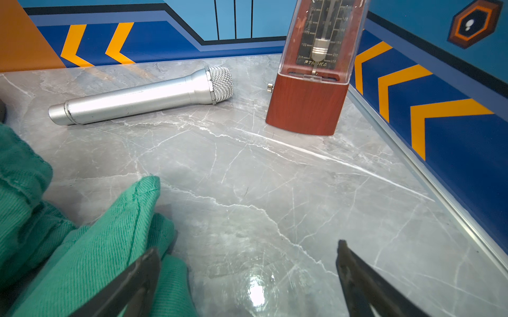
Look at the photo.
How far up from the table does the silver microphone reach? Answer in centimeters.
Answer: 4.5cm
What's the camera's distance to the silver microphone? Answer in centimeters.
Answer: 24.3cm
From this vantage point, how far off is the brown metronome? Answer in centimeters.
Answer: 20.4cm
